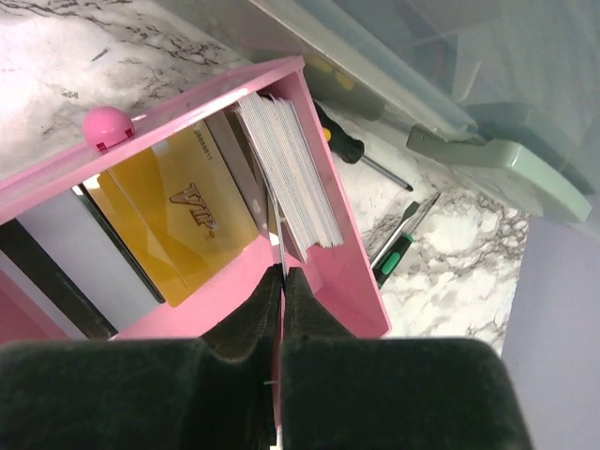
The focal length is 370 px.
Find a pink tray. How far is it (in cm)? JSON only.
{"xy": [338, 271], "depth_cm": 23.5}
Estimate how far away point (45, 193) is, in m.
0.11
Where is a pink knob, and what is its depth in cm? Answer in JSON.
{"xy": [107, 126], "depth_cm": 14.3}
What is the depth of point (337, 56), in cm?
11.2
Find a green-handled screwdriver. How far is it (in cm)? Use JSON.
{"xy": [388, 257], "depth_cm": 30.8}
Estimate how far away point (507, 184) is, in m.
0.16
